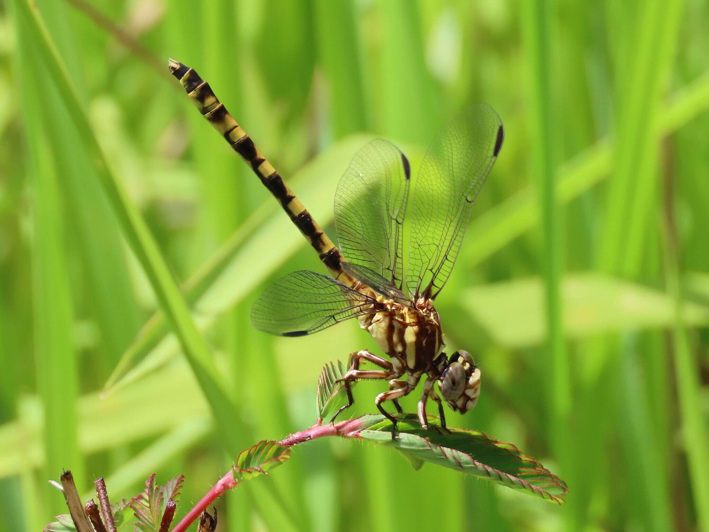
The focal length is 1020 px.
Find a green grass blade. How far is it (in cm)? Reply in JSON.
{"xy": [247, 255], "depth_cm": 15.5}
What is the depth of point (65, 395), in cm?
15.4
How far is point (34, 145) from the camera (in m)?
0.15
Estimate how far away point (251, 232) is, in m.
0.16
